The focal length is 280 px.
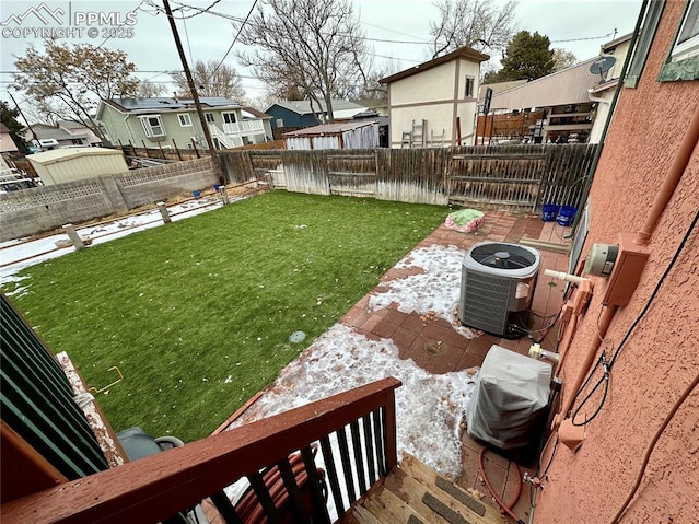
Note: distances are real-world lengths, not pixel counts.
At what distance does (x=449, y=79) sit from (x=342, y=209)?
7.34 m

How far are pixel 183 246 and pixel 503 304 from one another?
7.55 metres

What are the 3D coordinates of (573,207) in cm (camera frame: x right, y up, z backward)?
(499, 122, -624)

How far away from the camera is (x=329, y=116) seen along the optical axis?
21957 millimetres

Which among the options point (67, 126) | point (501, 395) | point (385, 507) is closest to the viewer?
point (385, 507)

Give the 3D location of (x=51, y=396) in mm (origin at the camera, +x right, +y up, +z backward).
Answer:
(-1281, -579, -1213)

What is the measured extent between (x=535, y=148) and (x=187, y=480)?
8.07 meters

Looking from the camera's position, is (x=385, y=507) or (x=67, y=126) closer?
(x=385, y=507)

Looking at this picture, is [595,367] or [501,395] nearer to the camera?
[595,367]

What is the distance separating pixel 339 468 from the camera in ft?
7.94

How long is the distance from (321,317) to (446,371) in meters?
1.94

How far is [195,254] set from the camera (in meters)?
6.95

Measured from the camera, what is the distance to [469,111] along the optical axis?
40.3 ft

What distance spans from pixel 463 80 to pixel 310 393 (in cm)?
1304

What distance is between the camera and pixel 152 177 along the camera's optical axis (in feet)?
37.3

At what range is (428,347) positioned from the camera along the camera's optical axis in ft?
11.7

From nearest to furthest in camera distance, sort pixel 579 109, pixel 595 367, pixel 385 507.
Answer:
1. pixel 595 367
2. pixel 385 507
3. pixel 579 109

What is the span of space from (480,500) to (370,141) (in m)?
16.0

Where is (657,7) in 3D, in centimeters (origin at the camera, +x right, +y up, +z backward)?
(254, 209, -230)

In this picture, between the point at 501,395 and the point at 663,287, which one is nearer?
the point at 663,287

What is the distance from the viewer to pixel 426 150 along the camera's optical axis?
26.2ft

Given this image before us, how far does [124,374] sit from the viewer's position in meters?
3.70

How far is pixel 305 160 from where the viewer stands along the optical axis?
1064 cm
